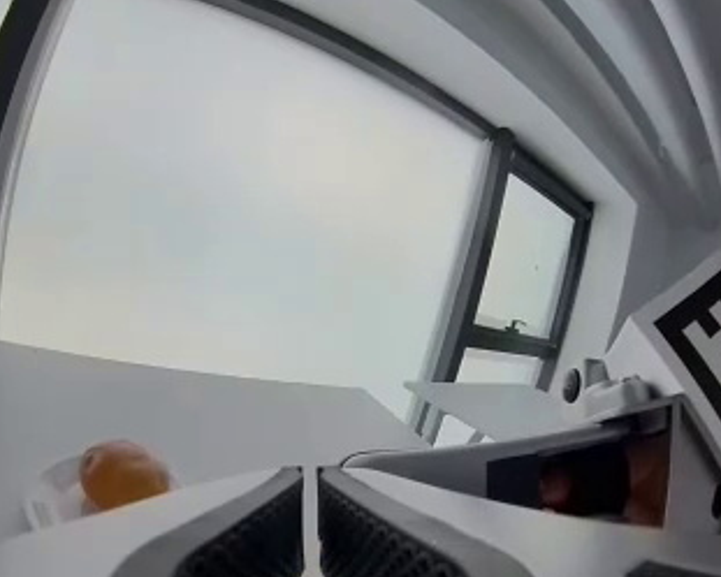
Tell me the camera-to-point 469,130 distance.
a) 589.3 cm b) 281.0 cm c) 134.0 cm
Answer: c
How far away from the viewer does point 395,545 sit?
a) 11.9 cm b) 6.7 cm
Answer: b
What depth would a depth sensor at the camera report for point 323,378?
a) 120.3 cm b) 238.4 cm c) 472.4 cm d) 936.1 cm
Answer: a
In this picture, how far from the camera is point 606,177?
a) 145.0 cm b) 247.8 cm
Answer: a
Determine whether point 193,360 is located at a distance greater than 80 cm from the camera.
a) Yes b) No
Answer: a
